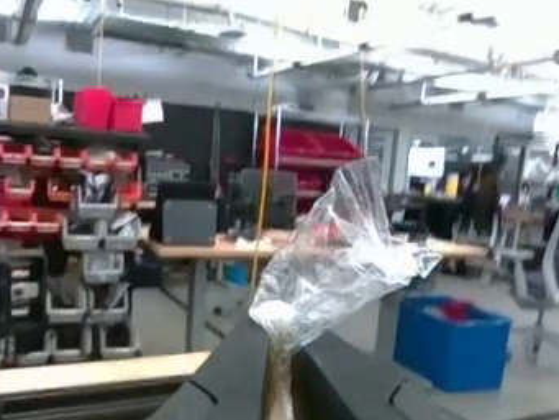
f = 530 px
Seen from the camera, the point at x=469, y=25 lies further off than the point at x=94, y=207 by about 307 centimeters.
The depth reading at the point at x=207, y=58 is 518 centimeters.
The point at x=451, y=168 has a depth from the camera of 544 centimeters.
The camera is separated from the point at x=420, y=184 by 539 centimeters.
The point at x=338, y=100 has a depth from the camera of 549 centimeters.
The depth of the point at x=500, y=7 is 482 centimeters.
